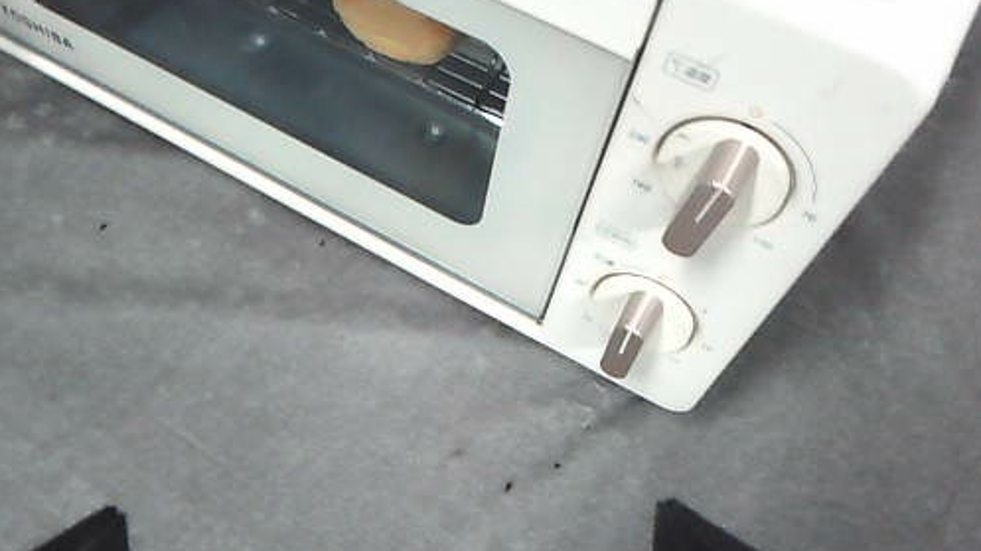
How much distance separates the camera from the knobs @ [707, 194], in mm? 226 millimetres
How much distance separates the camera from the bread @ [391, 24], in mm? 304 millimetres
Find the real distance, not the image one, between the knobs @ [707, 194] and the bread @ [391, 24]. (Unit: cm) 13.1 centimetres
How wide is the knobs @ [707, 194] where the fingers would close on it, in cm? 3.3 centimetres
